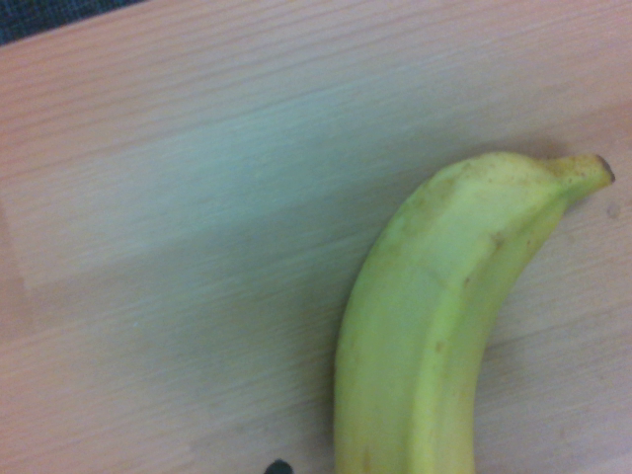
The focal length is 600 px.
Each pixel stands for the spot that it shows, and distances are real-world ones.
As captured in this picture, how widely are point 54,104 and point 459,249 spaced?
13.0 cm

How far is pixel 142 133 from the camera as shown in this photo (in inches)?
7.40

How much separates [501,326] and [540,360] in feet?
0.055

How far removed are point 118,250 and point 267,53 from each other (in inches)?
3.05

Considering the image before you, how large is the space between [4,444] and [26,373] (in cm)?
2.3

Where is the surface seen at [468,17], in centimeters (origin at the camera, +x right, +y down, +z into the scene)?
(4.7, -6.7, 18.9)

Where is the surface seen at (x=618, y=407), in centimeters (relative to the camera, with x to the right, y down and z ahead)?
(9.5, 5.6, 19.1)

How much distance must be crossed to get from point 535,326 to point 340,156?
81 mm

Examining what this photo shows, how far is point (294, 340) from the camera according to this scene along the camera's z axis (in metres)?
0.191

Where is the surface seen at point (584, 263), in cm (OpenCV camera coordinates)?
(8.2, 1.0, 18.6)

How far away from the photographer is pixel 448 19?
0.189 metres

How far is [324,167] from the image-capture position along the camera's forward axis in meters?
0.189

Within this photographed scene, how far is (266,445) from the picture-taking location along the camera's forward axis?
188mm

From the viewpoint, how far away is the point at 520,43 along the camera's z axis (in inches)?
7.42

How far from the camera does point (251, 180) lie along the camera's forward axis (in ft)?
0.620

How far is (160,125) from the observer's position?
7.40 inches

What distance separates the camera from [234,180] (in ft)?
0.620

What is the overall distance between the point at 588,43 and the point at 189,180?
131 millimetres
